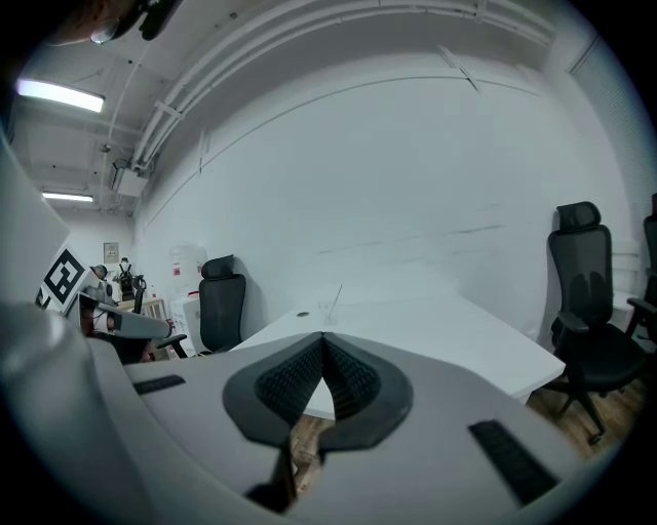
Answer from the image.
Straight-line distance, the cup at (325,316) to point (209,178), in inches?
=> Around 64.6 inches
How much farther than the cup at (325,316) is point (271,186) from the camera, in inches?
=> Around 13.3 inches
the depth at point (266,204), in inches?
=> Around 38.4 inches
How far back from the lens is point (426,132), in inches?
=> Around 25.1 inches
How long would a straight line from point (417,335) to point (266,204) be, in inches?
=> Around 42.4 inches
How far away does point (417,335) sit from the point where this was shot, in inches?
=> Around 16.4 inches
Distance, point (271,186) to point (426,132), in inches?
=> Around 39.7 inches
